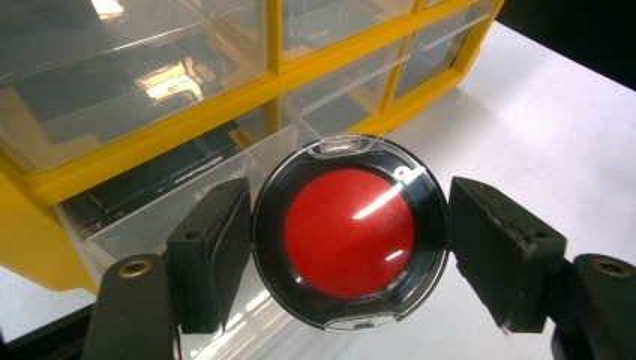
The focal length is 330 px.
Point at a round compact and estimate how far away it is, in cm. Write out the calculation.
Location: (350, 242)
Opposite edges: (350, 135), (350, 330)
Size in pixels = 330 − 135 = 195 px
Actual size ≈ 5.2 cm
Distance from the camera = focal length × actual size / size in pixels = 330 × 5.2 / 195 = 8.8 cm
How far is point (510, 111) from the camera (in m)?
0.362
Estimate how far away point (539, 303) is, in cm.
6.2
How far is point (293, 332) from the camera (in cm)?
21.3
